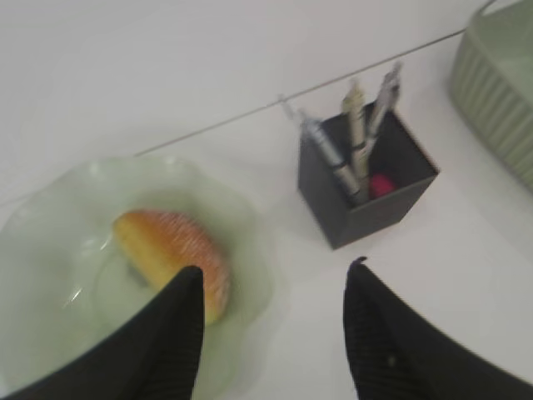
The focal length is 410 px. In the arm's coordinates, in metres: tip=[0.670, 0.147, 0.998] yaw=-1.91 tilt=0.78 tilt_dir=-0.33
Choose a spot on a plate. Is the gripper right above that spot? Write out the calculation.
Plate: pixel (71, 287)
Going straight down, the gripper lands at: (272, 340)
Gap right in the image ~ -0.172 m
Gap up in the image ~ 0.040 m
Image right, in the arm's axes = (cos(yaw), sin(yaw)) = (cos(-1.91), sin(-1.91)) = (-0.333, -0.943)
Image up, in the arm's axes = (-sin(yaw), cos(yaw)) = (0.943, -0.333)
Move = gap right * image right + gap up * image up = -0.172 * (-0.333, -0.943) + 0.040 * (0.943, -0.333) = (0.095, 0.149) m
Target = tip + move = (0.670, 0.147) + (0.095, 0.149) = (0.765, 0.296) m
Distance to move = sqrt(0.095**2 + 0.149**2) = 0.177 m
Lined up (within 0.02 m)? 0.177 >= 0.02, so no
